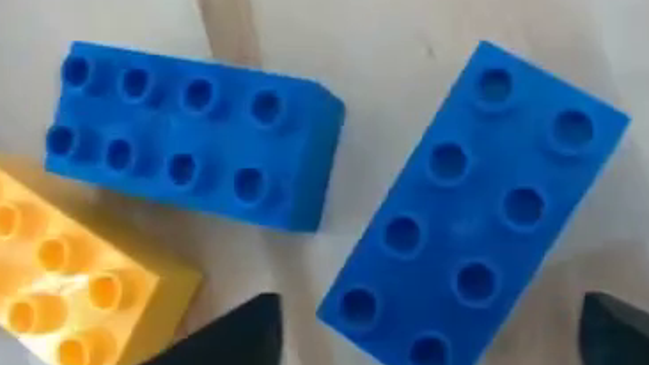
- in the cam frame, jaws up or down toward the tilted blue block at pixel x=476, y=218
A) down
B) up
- B
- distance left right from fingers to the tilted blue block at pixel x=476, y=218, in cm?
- right: 0.6cm
